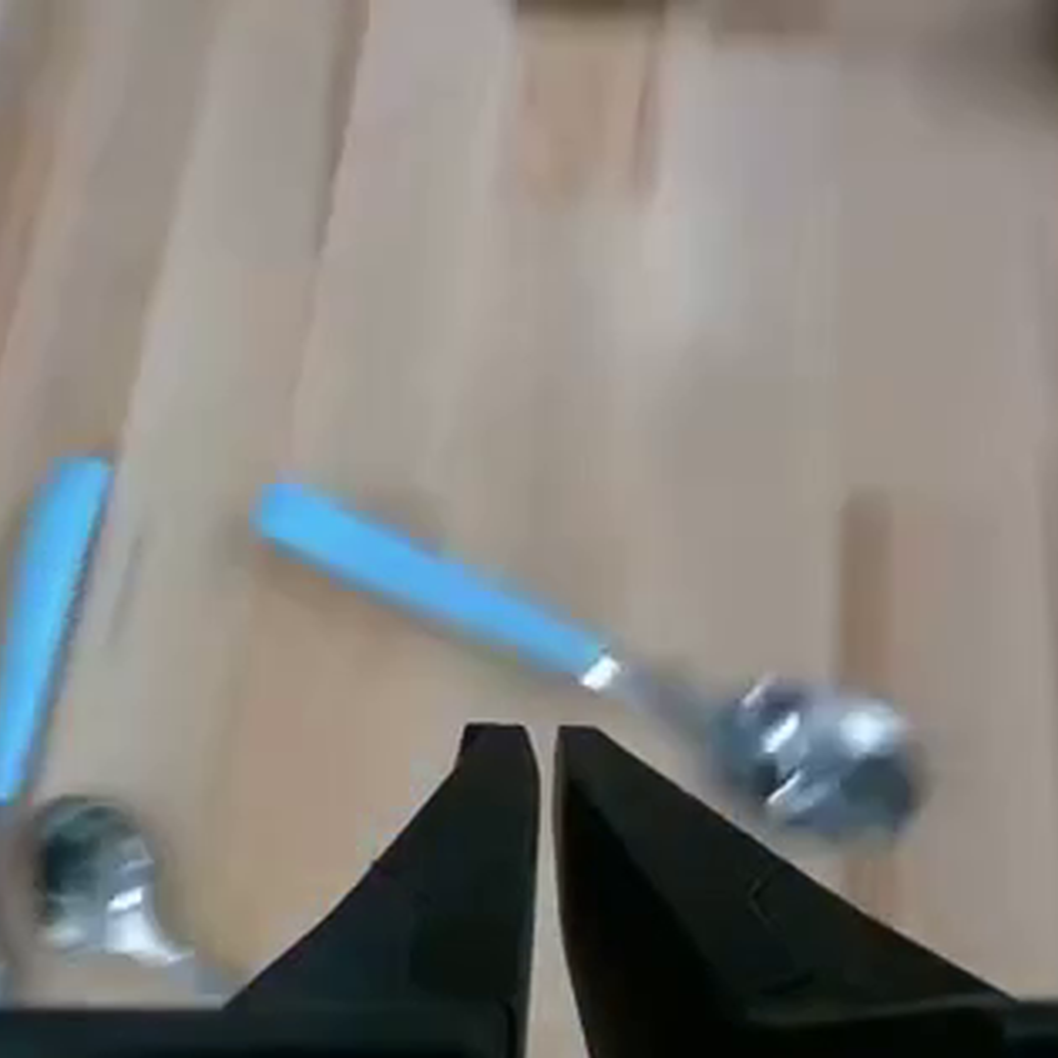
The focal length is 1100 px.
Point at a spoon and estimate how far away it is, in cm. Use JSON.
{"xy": [811, 750], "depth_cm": 21.2}
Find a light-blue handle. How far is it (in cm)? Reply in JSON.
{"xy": [354, 549], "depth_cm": 25.2}
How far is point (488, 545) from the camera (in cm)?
25.3
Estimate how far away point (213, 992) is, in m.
0.230
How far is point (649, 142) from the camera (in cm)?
28.3
